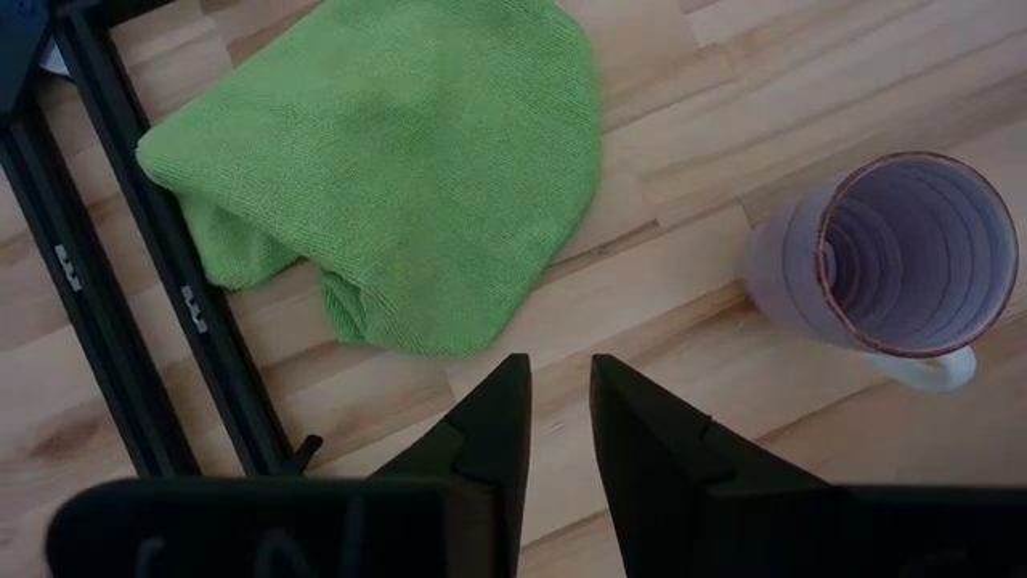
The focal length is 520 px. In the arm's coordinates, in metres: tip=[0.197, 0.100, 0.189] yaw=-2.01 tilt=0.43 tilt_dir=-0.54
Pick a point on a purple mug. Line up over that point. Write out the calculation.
Purple mug: at (883, 262)
Spot straight below the gripper: (519, 353)
Offset right in the picture ≈ 0.192 m
Offset up in the picture ≈ 0.049 m
Picture right, in the arm's axes = (cos(yaw), sin(yaw)) = (cos(-2.01), sin(-2.01)) = (-0.425, -0.905)
Picture up, in the arm's axes = (-sin(yaw), cos(yaw)) = (0.905, -0.425)
Move = offset right × picture right + offset up × picture up = 0.192 × (-0.425, -0.905) + 0.049 × (0.905, -0.425) = (-0.037, -0.195) m
Target = tip + move = (0.197, 0.100) + (-0.037, -0.195) = (0.160, -0.095) m
Distance to move = √((-0.037)² + (-0.195)²) = 0.198 m
Lined up to begin with (within 0.02 m)? 0.198 ≥ 0.02, so no
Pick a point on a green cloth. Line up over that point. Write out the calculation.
Green cloth: at (382, 154)
Spot straight below the gripper: (519, 353)
Offset right in the picture ≈ -0.076 m
Offset up in the picture ≈ 0.108 m
Picture right, in the arm's axes = (cos(yaw), sin(yaw)) = (cos(-2.01), sin(-2.01)) = (-0.425, -0.905)
Picture up, in the arm's axes = (-sin(yaw), cos(yaw)) = (0.905, -0.425)
Move = offset right × picture right + offset up × picture up = -0.076 × (-0.425, -0.905) + 0.108 × (0.905, -0.425) = (0.130, 0.023) m
Target = tip + move = (0.197, 0.100) + (0.130, 0.023) = (0.327, 0.123) m
Distance to move = √(0.130² + 0.023²) = 0.132 m
Lined up to begin with (within 0.02 m)? 0.132 ≥ 0.02, so no
